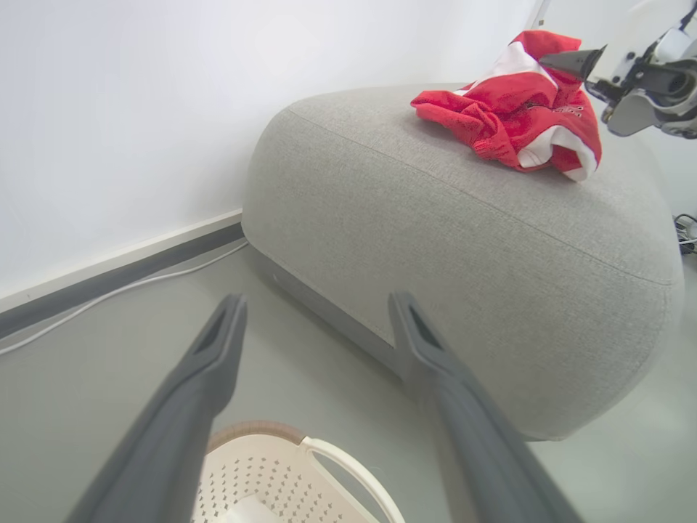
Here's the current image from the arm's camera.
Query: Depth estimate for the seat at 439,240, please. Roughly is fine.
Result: 40 centimetres
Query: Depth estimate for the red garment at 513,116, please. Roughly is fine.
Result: 42 centimetres
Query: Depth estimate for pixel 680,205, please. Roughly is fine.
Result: 146 centimetres
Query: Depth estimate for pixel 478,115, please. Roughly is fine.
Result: 41 centimetres
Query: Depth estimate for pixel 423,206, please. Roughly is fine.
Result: 41 centimetres
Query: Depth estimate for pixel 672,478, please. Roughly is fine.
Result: 57 centimetres
